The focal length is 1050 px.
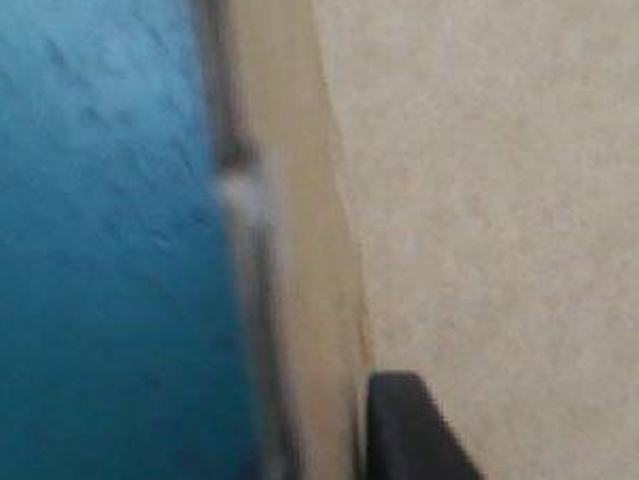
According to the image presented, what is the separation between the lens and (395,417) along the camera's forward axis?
0.104 metres

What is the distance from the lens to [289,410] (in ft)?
0.354

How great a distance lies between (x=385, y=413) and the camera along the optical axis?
0.344 feet

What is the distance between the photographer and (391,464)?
0.313ft
